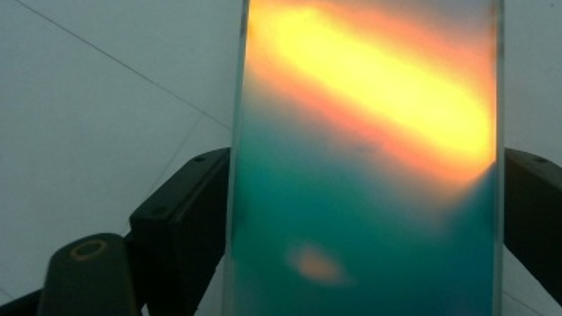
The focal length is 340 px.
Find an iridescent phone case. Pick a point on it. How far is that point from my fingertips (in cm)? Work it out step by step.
Where the fingertips would meet: at (358, 171), depth ≈ 11.2 cm
Iridescent phone case: at (368, 121), depth ≈ 8.4 cm
Forward = object depth - fingertip depth = 8.4 - 11.2 = -2.8 cm
Right of the fingertips ≈ 0.0 cm
Down from the fingertips ≈ -1.4 cm
Total distance = √(forward² + right² + down²) = √((-2.8)² + 0.0² + (-1.4)²) = 3.1 cm
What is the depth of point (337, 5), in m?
0.086
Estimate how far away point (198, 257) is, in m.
0.070
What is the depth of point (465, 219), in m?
0.082
